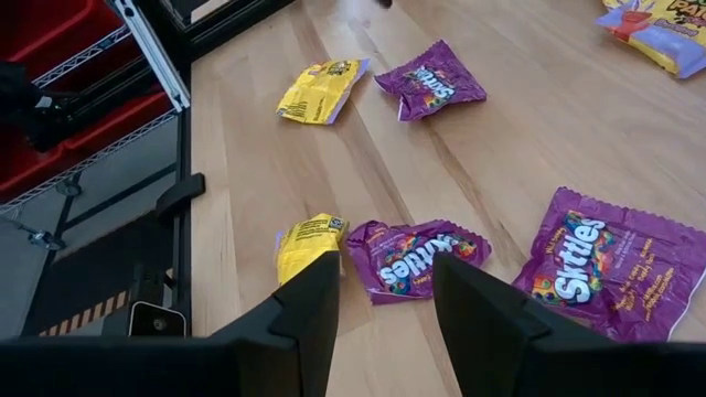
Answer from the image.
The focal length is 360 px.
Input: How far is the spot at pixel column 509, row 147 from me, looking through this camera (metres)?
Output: 0.247 meters
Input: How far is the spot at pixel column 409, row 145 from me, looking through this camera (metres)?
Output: 0.282 meters
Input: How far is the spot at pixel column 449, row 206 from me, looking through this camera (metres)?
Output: 0.240 meters
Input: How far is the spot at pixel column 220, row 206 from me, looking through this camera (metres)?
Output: 0.331 meters
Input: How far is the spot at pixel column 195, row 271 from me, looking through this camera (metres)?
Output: 0.298 meters
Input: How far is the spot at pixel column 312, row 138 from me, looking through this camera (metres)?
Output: 0.330 meters
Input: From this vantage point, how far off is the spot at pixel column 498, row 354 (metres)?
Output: 0.068 meters
